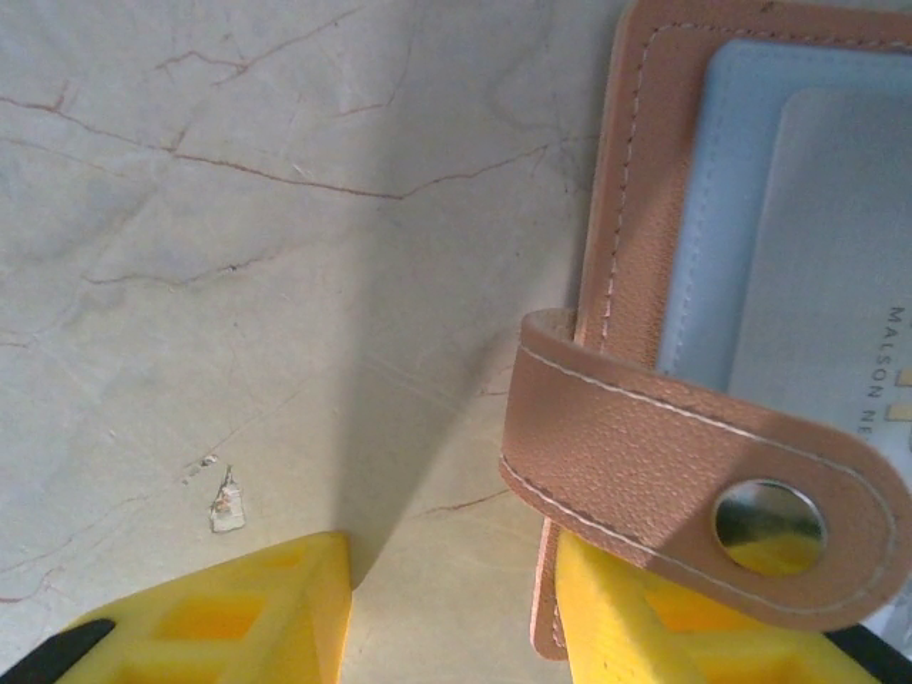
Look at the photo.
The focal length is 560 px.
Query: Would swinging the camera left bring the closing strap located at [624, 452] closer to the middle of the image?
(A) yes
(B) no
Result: B
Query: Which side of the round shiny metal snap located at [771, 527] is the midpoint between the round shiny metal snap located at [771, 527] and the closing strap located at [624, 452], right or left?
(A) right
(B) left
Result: B
